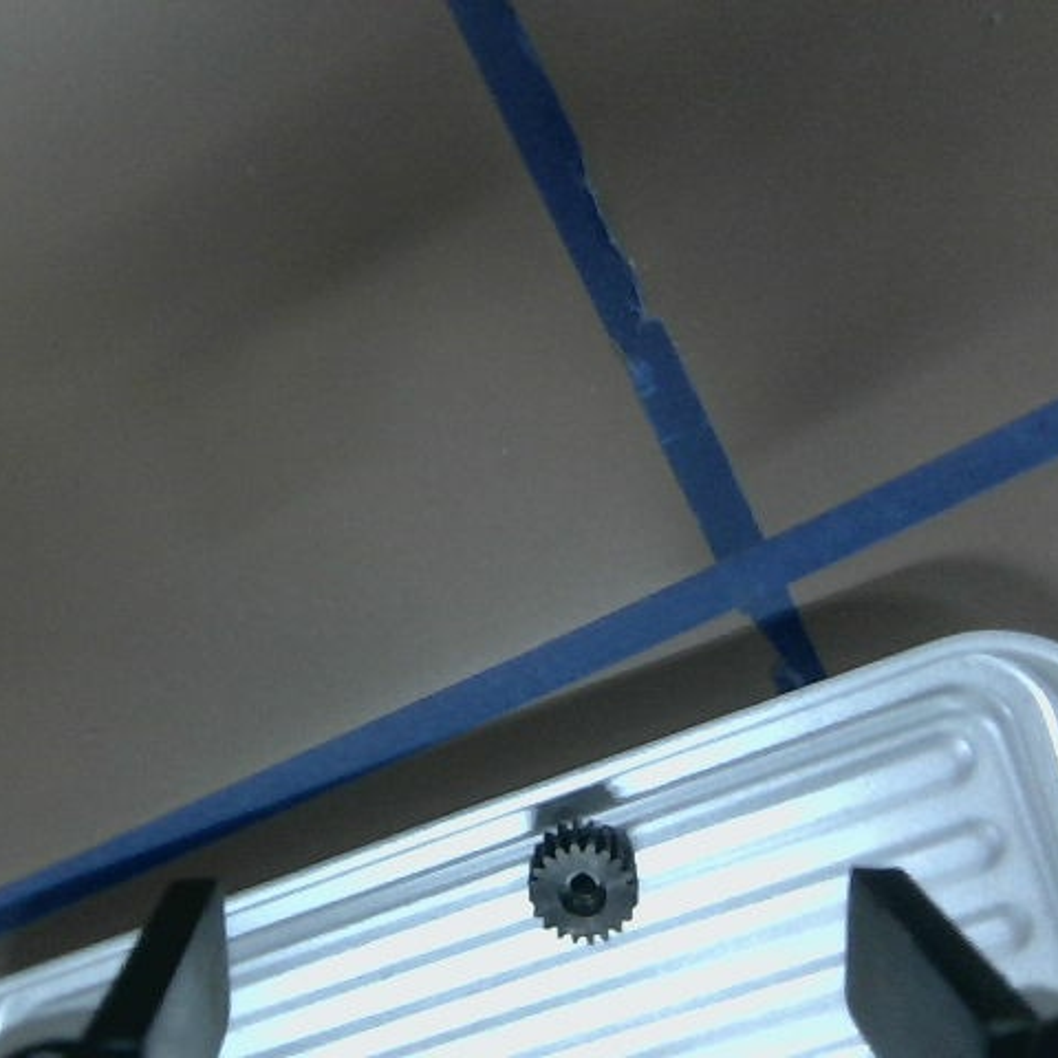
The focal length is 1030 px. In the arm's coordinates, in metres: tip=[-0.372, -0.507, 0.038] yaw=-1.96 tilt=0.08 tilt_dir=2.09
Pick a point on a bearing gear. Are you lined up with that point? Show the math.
Bearing gear: pixel (585, 887)
Where the gripper would land: (524, 763)
Offset right in the picture ≈ 0.011 m
Offset up in the picture ≈ -0.021 m
Picture right, in the arm's axes = (cos(yaw), sin(yaw)) = (cos(-1.96), sin(-1.96)) = (-0.379, -0.925)
Picture up, in the arm's axes = (-sin(yaw), cos(yaw)) = (0.925, -0.379)
Move = offset right × picture right + offset up × picture up = 0.011 × (-0.379, -0.925) + (-0.021) × (0.925, -0.379) = (-0.024, -0.002) m
New position = tip + move = (-0.372, -0.507) + (-0.024, -0.002) = (-0.396, -0.509) m
Length of the move = √((-0.024)² + (-0.002)²) = 0.024 m
Lined up (within 0.02 m)? 0.024 ≥ 0.02, so no
